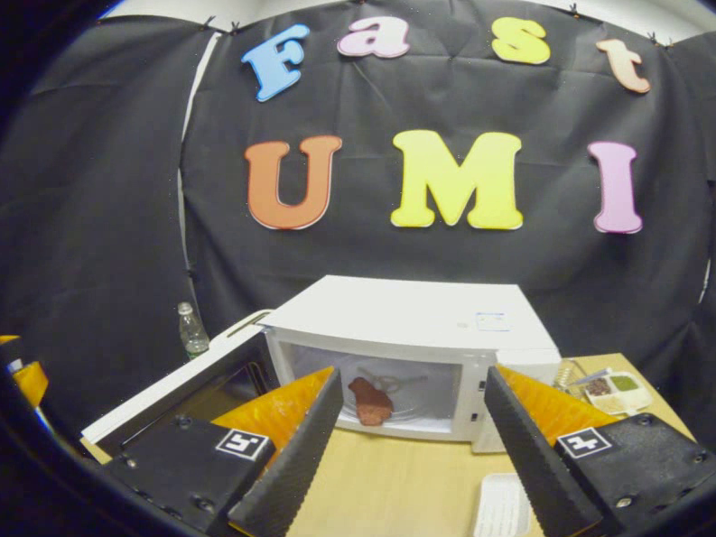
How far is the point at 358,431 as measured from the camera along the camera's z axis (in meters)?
0.462

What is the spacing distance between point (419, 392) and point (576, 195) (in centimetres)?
70.2

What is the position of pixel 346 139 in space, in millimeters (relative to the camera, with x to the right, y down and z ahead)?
(-47, -421, 763)

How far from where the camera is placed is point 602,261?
59.8cm

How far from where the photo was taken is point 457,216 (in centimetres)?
74.5

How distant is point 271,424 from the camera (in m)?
0.092

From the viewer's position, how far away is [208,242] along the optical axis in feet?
2.998

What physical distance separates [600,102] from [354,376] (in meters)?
1.105

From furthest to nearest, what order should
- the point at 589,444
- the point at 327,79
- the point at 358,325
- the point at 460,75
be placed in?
the point at 327,79
the point at 460,75
the point at 358,325
the point at 589,444

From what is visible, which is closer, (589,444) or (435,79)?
(589,444)

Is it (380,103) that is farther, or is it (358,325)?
(380,103)

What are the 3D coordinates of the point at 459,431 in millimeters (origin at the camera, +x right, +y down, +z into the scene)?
(151, 307, 380)

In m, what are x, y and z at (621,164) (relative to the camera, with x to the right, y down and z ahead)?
(0.736, -0.341, 0.507)

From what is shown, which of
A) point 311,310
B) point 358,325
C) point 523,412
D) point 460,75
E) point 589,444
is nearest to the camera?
point 589,444

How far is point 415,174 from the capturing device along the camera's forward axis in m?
0.755

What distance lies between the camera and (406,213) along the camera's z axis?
78.3cm

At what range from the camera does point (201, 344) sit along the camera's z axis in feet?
1.680

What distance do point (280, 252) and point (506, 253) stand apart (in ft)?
2.167

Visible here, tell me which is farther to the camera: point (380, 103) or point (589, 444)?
point (380, 103)

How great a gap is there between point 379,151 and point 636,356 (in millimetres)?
1154

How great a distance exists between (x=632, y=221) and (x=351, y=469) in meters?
0.975

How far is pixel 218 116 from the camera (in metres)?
0.804

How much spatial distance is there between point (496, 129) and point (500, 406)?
81.8 cm
